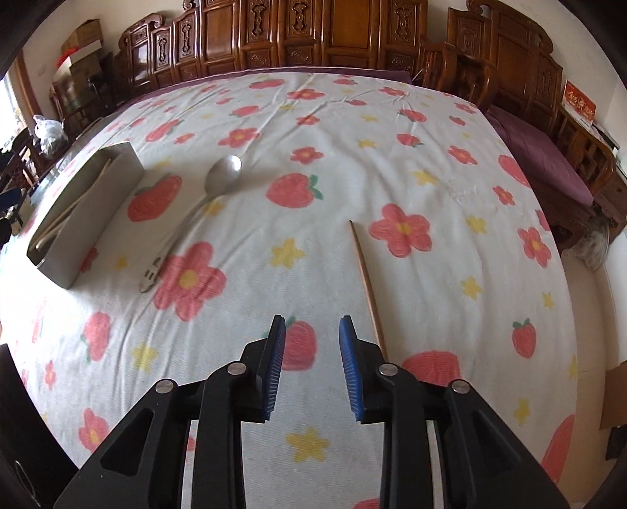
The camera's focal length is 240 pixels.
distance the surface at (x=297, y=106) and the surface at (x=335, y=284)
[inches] About 12.6 inches
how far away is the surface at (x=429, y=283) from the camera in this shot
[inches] About 6.6 inches
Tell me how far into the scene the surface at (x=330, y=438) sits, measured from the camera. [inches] About 4.6 inches
